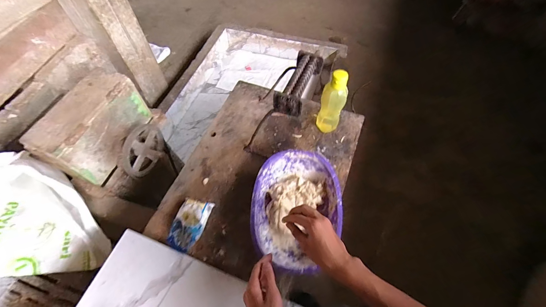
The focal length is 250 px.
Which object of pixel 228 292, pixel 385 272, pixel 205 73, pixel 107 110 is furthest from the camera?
pixel 205 73

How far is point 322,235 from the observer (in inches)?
17.53

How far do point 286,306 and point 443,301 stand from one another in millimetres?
1487

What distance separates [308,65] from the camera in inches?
24.83

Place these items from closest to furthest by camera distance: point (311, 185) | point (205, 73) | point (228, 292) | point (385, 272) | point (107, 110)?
point (228, 292)
point (311, 185)
point (107, 110)
point (385, 272)
point (205, 73)

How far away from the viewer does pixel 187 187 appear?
2.417 ft

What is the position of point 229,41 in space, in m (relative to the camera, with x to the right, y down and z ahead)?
(-0.399, -1.021, 2.298)

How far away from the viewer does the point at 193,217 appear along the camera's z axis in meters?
0.657

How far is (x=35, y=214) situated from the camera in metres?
0.922

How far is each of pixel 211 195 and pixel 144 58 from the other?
1525 millimetres

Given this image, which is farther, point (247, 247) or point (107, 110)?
point (107, 110)

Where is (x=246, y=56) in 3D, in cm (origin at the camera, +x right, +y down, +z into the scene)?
(-23.2, -86.2, 223.0)

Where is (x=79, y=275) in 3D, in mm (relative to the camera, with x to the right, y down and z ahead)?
(-753, 476, 979)

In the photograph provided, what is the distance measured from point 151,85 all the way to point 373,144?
1.821 meters

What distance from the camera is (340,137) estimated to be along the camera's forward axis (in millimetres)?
812

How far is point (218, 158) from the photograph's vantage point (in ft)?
2.584

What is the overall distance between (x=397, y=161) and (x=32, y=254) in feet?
6.685

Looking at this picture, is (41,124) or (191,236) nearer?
(191,236)

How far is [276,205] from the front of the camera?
64.1cm

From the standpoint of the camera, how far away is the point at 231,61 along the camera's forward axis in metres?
2.206

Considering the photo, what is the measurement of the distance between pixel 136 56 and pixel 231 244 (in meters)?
1.618

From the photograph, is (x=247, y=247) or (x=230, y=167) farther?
(x=230, y=167)

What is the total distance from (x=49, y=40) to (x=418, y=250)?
2.503m
